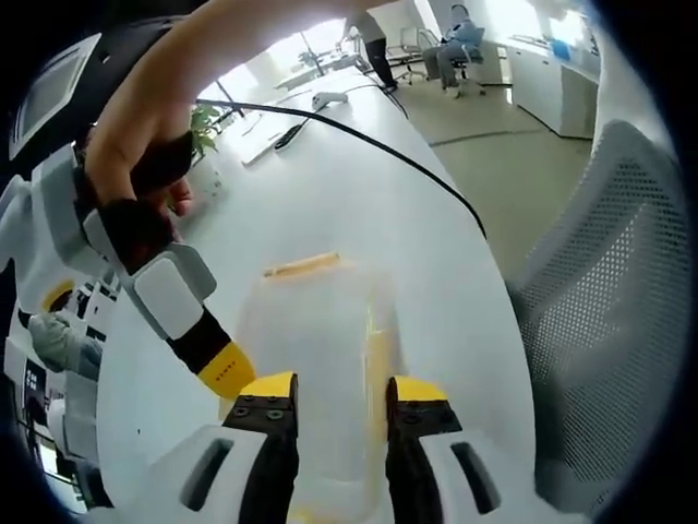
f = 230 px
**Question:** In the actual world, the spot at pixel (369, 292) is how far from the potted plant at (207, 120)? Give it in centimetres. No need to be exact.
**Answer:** Best guess: 57 centimetres.

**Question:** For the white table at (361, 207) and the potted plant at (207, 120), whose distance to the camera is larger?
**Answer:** The potted plant is more distant.

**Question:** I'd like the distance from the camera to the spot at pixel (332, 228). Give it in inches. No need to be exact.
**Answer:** Looks like 11 inches.

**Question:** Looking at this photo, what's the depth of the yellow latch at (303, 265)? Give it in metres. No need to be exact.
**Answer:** 0.26 metres.

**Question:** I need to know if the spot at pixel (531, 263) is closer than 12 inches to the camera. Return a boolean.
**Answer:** true

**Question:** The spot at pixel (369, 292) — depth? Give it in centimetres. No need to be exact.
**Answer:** Roughly 22 centimetres from the viewpoint.

